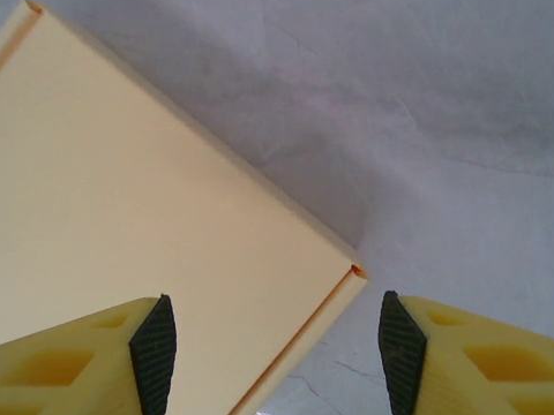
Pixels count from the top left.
Left or right: where is the paper box located at column 112, row 218 relative to the jaws? Reply in plain English. Answer: Horizontally, the paper box located at column 112, row 218 is offset from the gripper to the left.
What distance along the pointing axis separates the jaws from the paper box located at column 112, row 218, in centimetres? Reply in plain English. Answer: The approach depth from the fingertips to the paper box located at column 112, row 218 is about 6.1 centimetres.
